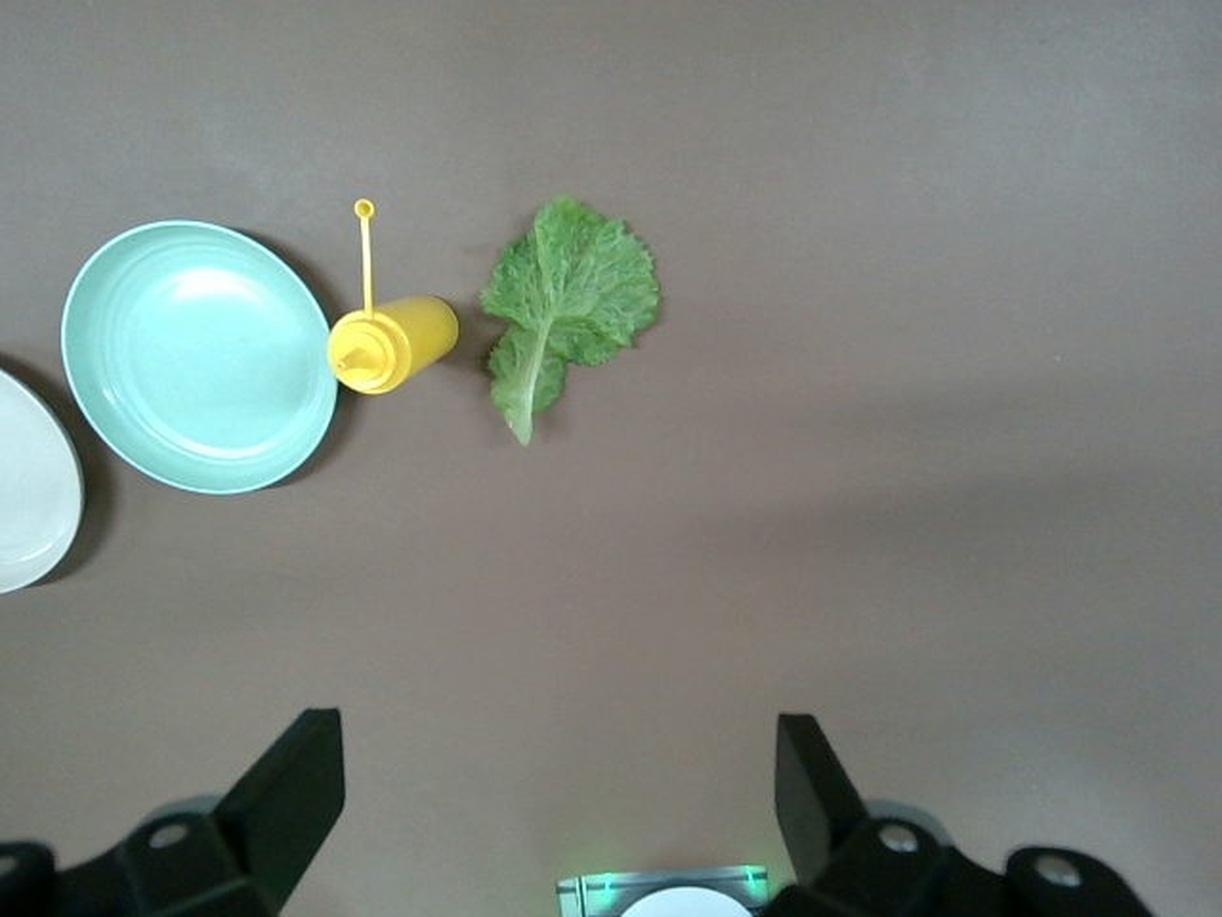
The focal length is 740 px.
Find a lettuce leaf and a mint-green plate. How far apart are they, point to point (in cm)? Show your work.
Lettuce leaf: at (575, 285), depth ≈ 52.6 cm
Mint-green plate: at (197, 367), depth ≈ 55.4 cm
Offset across the image ≈ 29.2 cm
Depth offset = 55.4 − 52.6 = 2.8 cm
Distance = √(offset across the image² + depth offset²) = √(29.2² + 2.8²) = 29.3 cm
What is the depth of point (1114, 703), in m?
0.640
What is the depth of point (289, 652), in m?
0.626
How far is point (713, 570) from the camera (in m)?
0.605
